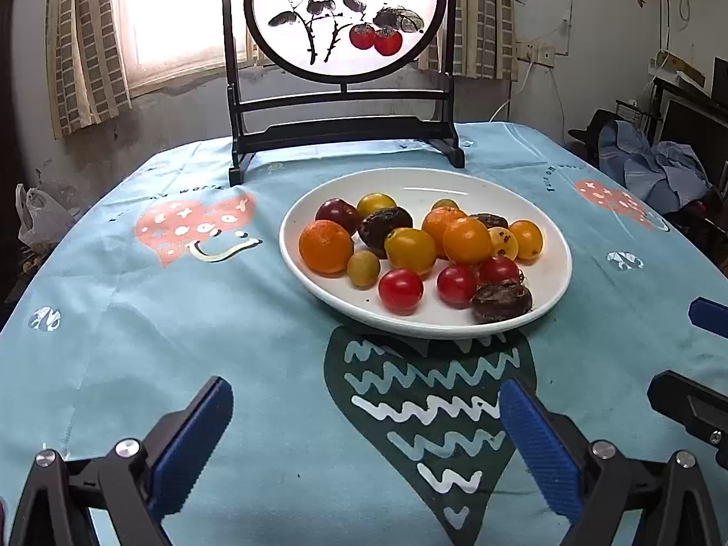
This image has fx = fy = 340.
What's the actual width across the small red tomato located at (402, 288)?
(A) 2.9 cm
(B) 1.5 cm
(A)
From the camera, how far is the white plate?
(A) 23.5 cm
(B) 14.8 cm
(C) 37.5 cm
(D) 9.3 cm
(C)
